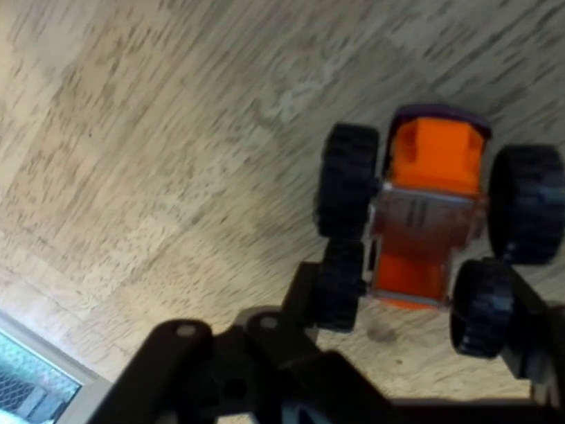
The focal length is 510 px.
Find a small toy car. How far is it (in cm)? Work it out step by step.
Pixel: (406, 208)
Endpoints: (318, 231), (564, 174)
Size in the image = √((564 - 318)² + (231 - 174)²) = 253 px
True size ≈ 6.0 cm
Depth = focal length × true size / size in the image = 510 × 6.0 / 253 = 12.1 cm
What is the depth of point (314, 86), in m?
0.152
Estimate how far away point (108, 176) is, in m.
0.204
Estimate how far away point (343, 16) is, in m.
0.136
